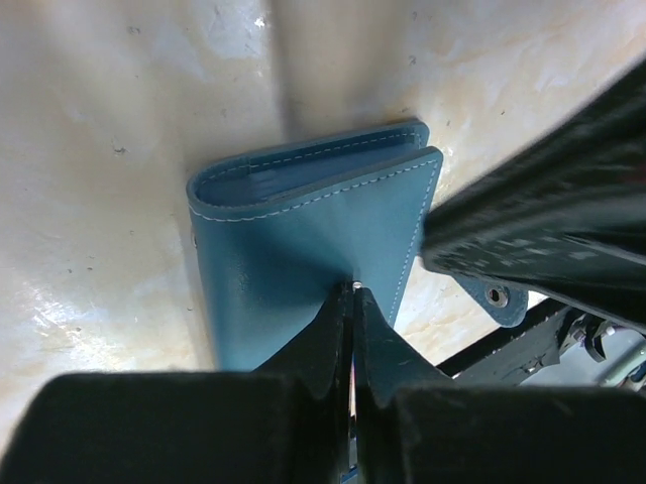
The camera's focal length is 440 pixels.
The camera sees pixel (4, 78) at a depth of 82 millimeters.
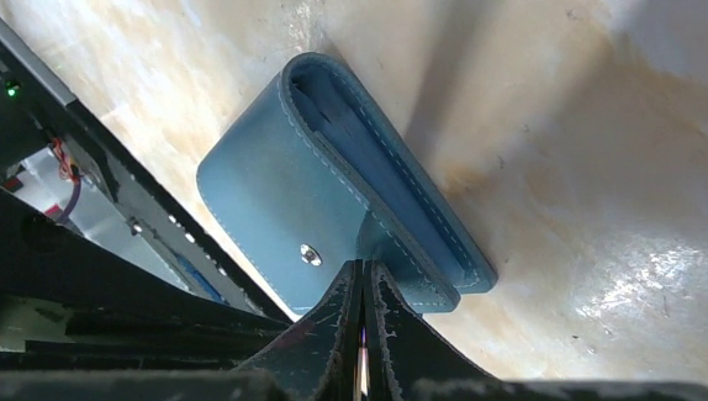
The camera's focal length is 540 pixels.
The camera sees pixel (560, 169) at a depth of 101 millimeters.
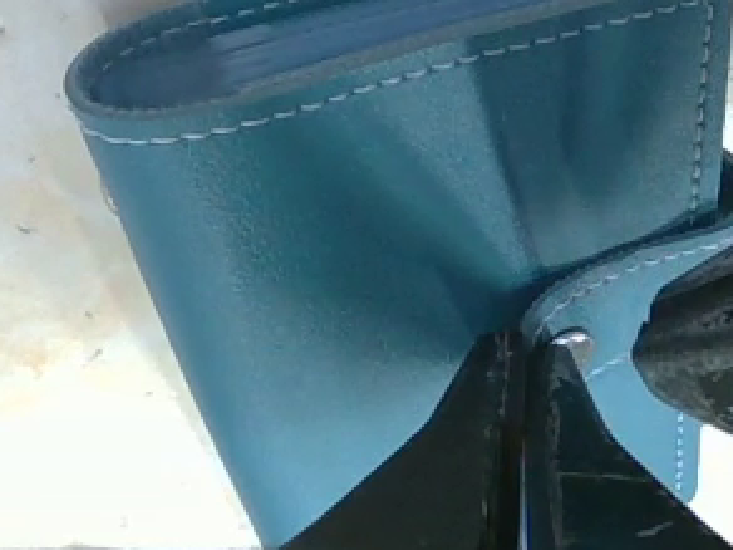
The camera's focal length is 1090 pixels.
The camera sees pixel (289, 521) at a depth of 160 millimeters.
